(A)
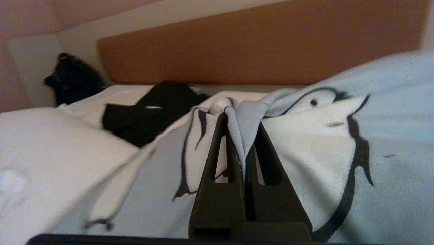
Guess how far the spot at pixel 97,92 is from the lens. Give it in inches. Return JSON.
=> {"result_in": 60.8}
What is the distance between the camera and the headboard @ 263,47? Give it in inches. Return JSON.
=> {"result_in": 32.4}
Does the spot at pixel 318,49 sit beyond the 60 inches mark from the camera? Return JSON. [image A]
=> {"result": false}
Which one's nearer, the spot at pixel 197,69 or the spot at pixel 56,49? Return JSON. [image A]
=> {"result": "spot at pixel 197,69"}
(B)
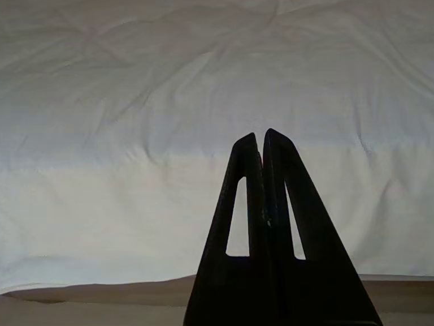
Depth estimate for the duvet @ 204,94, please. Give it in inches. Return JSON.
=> {"result_in": 17.0}
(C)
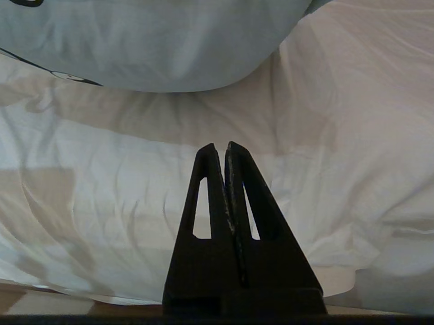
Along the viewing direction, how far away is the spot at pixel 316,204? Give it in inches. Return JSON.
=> {"result_in": 10.1}
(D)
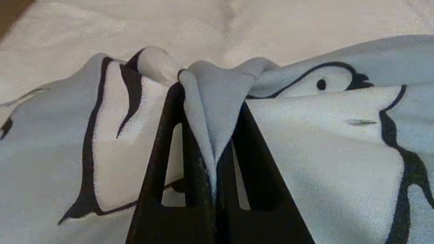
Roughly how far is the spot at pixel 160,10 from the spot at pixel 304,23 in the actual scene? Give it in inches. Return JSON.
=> {"result_in": 14.0}
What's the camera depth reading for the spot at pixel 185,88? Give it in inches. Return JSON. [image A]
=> {"result_in": 45.5}
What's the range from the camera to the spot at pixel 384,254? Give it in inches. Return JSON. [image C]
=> {"result_in": 9.9}
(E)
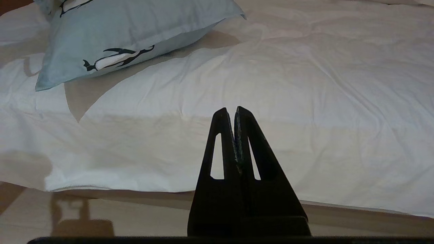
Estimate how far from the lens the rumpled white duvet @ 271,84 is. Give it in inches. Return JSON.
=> {"result_in": 15.9}
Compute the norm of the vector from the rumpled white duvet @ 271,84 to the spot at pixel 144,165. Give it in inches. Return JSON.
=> {"result_in": 12.4}
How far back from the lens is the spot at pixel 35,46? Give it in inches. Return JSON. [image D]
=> {"result_in": 29.8}
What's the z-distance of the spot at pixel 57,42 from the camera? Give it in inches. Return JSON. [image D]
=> {"result_in": 30.6}
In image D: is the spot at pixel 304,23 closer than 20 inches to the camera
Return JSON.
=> {"result": false}
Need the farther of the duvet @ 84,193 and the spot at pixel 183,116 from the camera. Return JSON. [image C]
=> {"result": "spot at pixel 183,116"}
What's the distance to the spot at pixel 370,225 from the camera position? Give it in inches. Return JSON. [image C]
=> {"result_in": 9.8}
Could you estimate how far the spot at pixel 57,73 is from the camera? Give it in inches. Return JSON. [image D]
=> {"result_in": 27.4}
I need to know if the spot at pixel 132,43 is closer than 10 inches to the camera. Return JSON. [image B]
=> {"result": false}
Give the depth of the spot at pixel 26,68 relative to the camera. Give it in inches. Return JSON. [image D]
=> {"result_in": 27.4}
